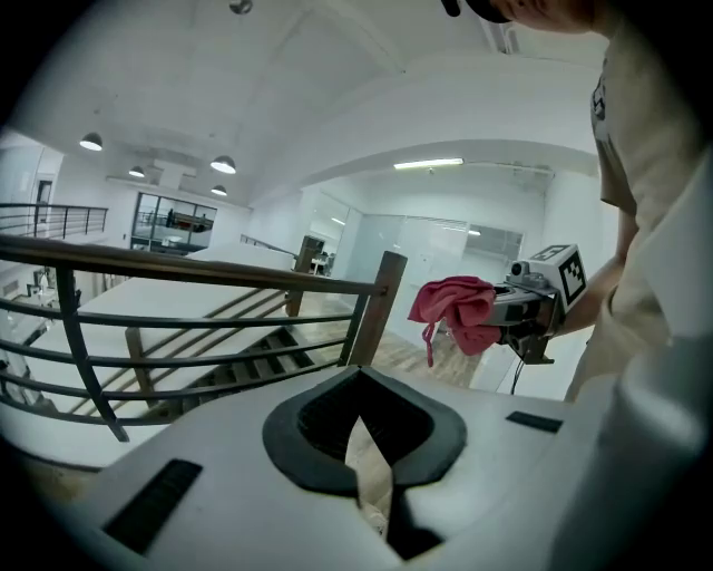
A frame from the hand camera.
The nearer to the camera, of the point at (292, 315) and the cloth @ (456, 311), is the cloth @ (456, 311).
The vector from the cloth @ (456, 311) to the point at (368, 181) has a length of 15.4 ft.
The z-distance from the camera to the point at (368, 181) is 13.1 ft.
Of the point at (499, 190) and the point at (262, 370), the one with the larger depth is the point at (499, 190).
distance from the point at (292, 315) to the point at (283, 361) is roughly 2.6 ft
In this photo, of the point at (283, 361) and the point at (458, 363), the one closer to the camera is the point at (283, 361).
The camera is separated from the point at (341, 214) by 13.4 ft.
